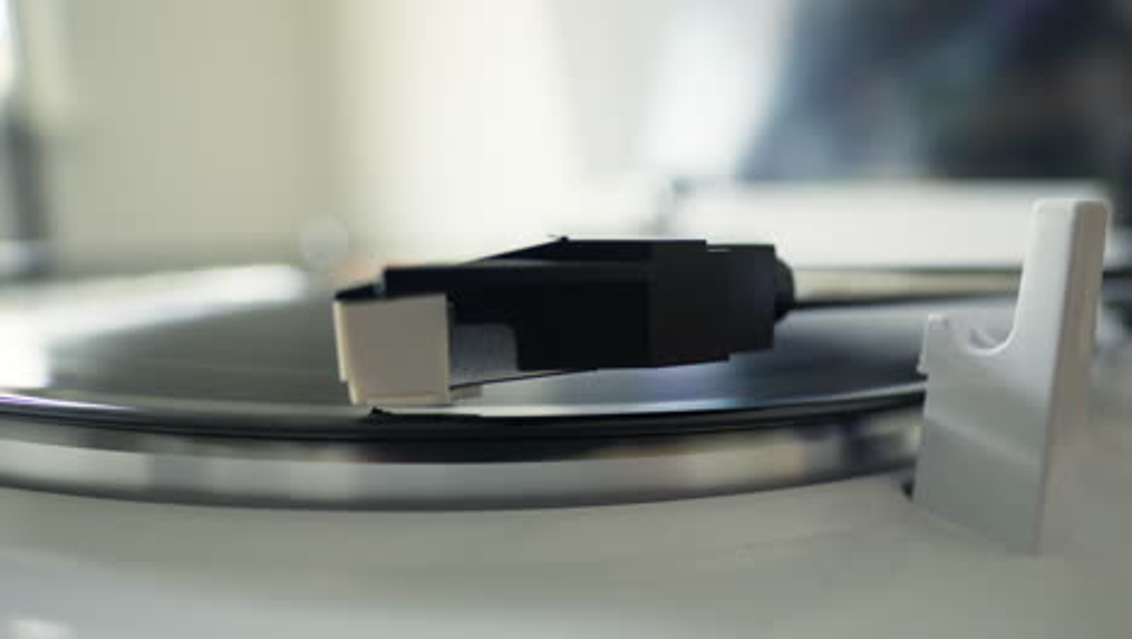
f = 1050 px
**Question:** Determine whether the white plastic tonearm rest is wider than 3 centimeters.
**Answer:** no

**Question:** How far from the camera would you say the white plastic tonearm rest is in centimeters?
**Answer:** ~11.6 centimeters

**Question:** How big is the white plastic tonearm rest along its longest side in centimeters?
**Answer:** ~3.8 centimeters

